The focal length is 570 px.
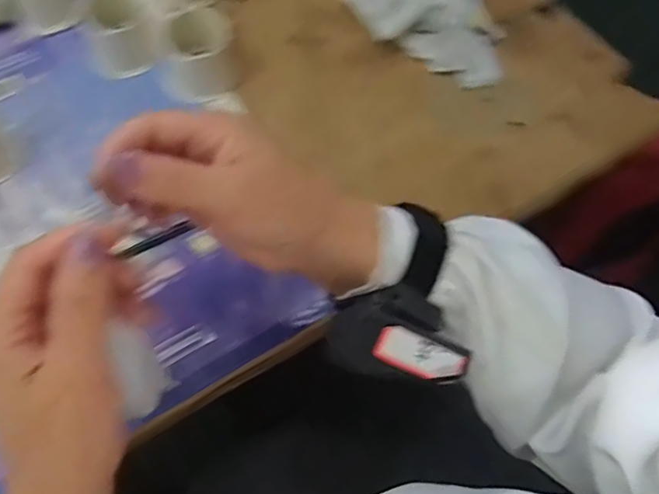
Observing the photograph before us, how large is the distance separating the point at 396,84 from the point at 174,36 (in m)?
0.187

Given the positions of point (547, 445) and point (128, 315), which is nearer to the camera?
point (128, 315)

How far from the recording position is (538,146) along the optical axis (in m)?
0.489

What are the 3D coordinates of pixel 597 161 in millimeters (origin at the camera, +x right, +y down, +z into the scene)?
(205, -65, 488)

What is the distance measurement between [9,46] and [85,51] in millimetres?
69

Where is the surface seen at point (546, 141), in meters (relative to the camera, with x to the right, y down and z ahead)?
(0.168, -0.082, 0.491)

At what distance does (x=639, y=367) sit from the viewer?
0.330 m

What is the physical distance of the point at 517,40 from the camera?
1.795 feet

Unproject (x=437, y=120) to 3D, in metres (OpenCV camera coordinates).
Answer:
(0.085, -0.102, 0.494)

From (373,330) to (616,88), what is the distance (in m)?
0.366

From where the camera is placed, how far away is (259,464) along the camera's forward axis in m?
0.420

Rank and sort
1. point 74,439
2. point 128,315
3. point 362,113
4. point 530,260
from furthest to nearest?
point 362,113, point 530,260, point 128,315, point 74,439

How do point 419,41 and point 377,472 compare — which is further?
point 419,41

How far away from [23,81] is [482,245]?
40.4 cm

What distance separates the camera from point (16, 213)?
1.366ft

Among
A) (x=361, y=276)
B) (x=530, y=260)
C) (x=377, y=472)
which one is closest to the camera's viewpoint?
(x=361, y=276)

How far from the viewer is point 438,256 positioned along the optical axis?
313 millimetres

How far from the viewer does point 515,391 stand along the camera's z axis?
0.339m

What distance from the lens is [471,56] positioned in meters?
0.518

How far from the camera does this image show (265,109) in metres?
0.481

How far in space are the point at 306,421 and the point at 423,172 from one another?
0.704ft

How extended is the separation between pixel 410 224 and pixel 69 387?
185 mm
